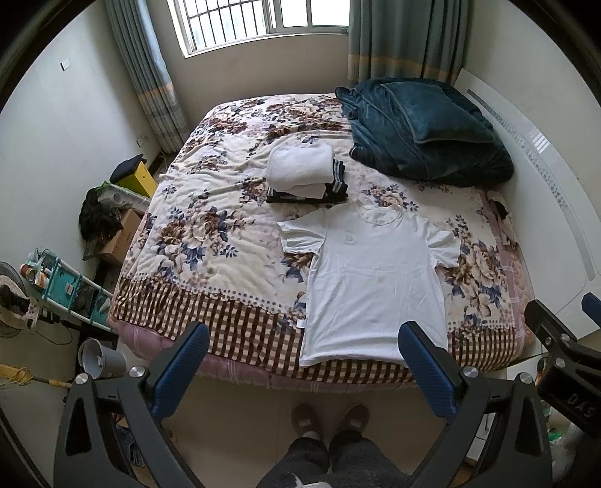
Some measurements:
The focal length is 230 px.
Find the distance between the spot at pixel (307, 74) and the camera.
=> It's roughly 136.1 centimetres from the lens.
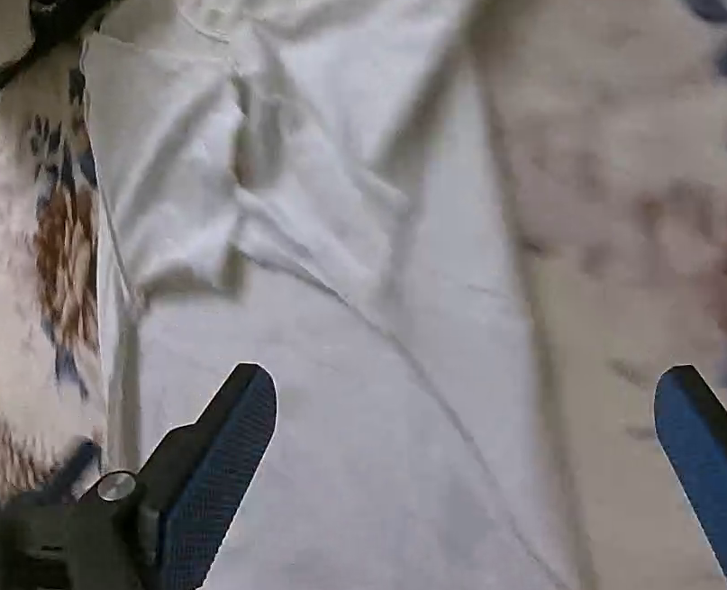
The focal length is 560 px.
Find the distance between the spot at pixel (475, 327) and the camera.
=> It's roughly 26.3 centimetres from the lens.
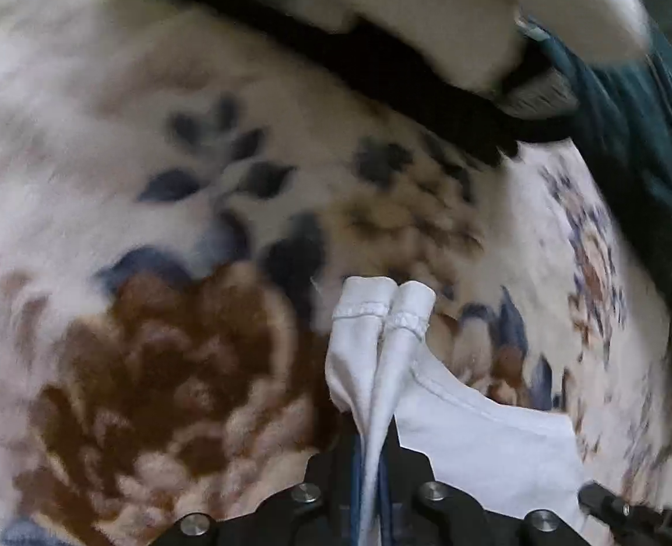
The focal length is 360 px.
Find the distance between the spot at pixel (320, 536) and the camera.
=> It's roughly 6.2 centimetres from the lens.
